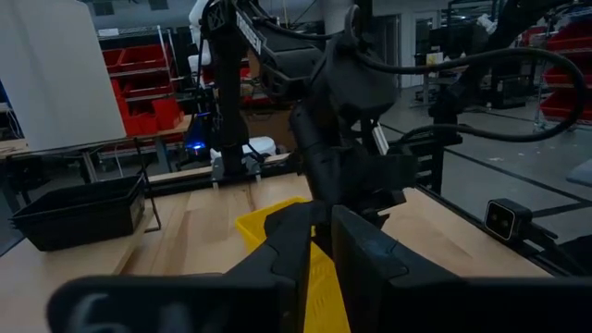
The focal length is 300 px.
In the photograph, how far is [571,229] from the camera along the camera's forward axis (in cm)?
168.5

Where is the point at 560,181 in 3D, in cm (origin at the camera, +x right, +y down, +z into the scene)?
(194.0, 9.2, 219.5)

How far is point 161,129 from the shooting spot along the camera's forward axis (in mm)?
2473

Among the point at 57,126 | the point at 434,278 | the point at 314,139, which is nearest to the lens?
the point at 434,278

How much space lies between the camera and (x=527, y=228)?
387 millimetres

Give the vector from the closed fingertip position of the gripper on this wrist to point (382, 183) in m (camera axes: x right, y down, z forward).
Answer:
(0.068, -0.006, 0.167)

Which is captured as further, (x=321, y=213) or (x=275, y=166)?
(x=275, y=166)

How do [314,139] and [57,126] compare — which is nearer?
[314,139]

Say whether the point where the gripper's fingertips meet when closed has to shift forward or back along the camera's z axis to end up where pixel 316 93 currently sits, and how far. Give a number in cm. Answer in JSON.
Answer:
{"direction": "forward", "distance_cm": 17.1}

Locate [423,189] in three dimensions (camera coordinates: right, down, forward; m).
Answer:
(0.254, 0.040, 0.608)

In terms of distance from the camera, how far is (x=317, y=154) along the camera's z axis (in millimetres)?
296

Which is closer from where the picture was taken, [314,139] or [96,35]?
[314,139]

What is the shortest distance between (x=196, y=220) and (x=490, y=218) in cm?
50.5

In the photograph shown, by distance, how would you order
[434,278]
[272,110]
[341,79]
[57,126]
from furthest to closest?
[272,110] → [57,126] → [341,79] → [434,278]

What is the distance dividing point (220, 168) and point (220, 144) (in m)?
0.105

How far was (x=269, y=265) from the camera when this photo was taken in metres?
0.063

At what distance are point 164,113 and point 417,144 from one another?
7.190ft

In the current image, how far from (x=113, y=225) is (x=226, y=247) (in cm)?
17.3

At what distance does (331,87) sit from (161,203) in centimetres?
58.2

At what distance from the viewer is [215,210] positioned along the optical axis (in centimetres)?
62.2

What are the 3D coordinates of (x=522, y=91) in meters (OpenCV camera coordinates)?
(3.042, -1.064, 4.028)

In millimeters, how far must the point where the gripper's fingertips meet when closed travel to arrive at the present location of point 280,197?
540

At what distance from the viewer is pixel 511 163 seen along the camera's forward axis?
8.587ft

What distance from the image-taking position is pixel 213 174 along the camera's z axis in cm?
77.8

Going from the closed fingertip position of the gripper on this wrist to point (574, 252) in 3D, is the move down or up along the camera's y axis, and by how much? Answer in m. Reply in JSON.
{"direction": "down", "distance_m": 0.086}

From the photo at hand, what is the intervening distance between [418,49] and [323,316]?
192.90 inches

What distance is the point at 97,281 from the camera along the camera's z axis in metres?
0.034
